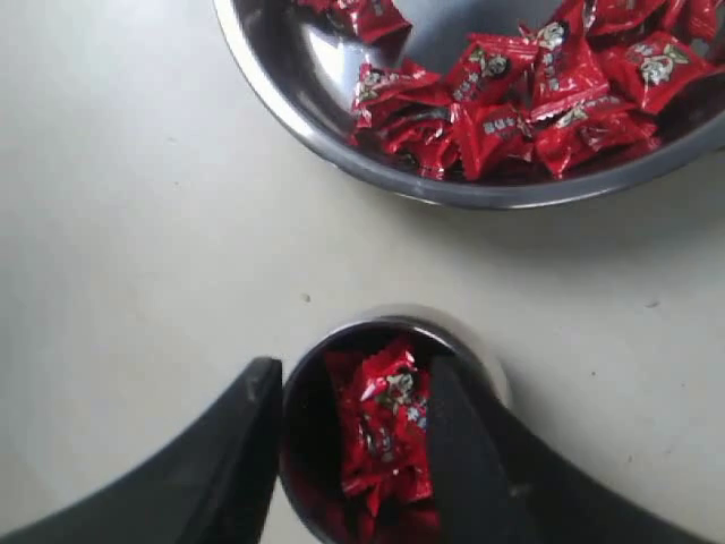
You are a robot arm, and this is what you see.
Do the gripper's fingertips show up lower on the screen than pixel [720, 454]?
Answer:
No.
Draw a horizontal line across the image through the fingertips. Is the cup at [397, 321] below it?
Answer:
No.
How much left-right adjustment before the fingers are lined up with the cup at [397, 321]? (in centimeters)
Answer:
My estimate is 1.1 centimeters to the right.
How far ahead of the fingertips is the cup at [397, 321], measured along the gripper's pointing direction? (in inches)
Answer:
Roughly 1.6 inches ahead of the tips.
